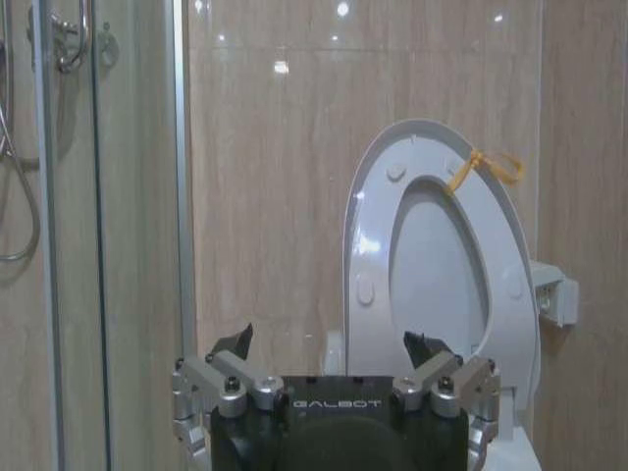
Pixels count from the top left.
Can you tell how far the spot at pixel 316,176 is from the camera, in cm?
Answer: It's 95.1 cm away.
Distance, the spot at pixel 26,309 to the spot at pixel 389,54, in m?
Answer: Just about 1.194 m.
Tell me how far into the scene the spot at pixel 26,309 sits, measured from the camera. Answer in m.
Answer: Around 0.908 m.
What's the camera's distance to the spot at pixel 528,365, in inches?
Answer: The camera is 24.4 in from the spot at pixel 528,365.
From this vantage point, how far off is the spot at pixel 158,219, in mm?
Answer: Roughly 834 mm from the viewpoint.
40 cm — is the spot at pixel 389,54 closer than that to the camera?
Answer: no
